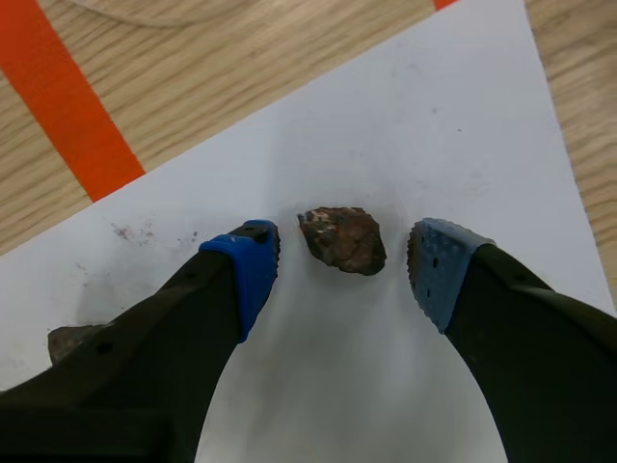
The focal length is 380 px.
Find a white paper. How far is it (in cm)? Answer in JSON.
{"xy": [415, 125], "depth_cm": 11.4}
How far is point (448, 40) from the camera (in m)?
0.107
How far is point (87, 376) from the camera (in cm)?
6.3
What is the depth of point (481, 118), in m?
0.113
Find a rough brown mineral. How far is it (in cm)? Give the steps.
Location: (342, 239)
Endpoints: (305, 240), (382, 242)
Size in the image = sqrt((382 - 305)^2 + (242 - 240)^2) = 77 px
Actual size: about 2.2 cm
Depth = focal length * actual size / size in the image = 380 * 2.2 / 77 = 10.9 cm
